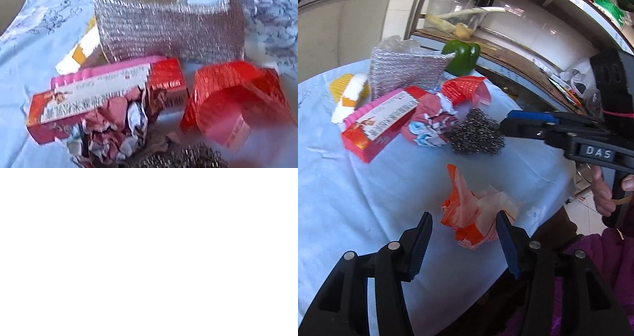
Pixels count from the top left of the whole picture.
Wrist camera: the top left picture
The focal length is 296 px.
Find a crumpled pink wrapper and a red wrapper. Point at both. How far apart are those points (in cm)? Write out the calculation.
Crumpled pink wrapper: pixel (115, 136), depth ~ 18.3 cm
Red wrapper: pixel (235, 98), depth ~ 16.2 cm
Offset across the image ~ 7.3 cm
Depth offset = 18.3 - 16.2 = 2.1 cm
Total distance = sqrt(offset across the image**2 + depth offset**2) = sqrt(7.3**2 + 2.1**2) = 7.6 cm
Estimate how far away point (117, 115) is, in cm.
19.1
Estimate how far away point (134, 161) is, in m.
0.18
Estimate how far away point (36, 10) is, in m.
0.43
